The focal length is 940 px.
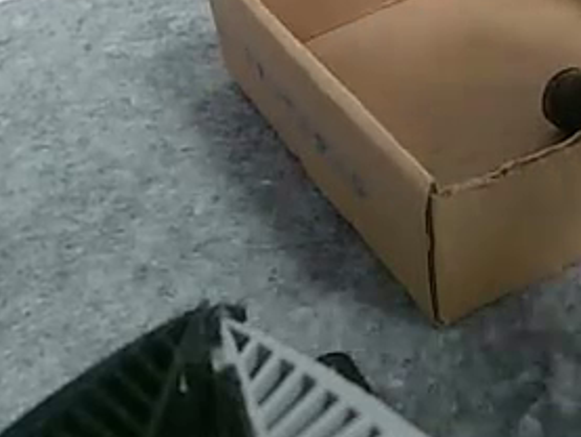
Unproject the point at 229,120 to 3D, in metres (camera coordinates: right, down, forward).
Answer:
(-0.022, -0.036, 0.344)

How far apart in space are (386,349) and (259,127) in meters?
0.113

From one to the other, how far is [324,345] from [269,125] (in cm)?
9.9

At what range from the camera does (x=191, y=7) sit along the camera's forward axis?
409 millimetres

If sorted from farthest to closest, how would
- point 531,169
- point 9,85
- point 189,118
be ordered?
point 9,85
point 189,118
point 531,169

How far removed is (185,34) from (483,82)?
13.0 cm

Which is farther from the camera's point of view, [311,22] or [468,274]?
[311,22]

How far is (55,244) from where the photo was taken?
309mm

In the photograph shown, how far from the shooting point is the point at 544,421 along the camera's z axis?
23.3 centimetres

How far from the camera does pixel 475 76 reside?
335 mm

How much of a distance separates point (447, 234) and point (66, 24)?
0.245m

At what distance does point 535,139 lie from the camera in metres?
0.306

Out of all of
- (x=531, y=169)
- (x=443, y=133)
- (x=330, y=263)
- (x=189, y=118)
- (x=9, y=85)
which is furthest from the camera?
(x=9, y=85)

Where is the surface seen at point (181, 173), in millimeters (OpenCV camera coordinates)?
(-38, -16, 325)

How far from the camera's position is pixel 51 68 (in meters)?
0.389

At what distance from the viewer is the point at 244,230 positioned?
30.0 cm

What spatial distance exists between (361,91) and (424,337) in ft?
0.372

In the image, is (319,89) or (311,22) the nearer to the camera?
(319,89)

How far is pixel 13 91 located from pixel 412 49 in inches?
6.36

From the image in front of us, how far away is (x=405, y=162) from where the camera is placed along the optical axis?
23.3 centimetres

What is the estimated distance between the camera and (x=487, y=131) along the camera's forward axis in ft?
1.025

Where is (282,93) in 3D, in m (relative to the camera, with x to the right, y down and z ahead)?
(-0.003, -0.040, 0.300)
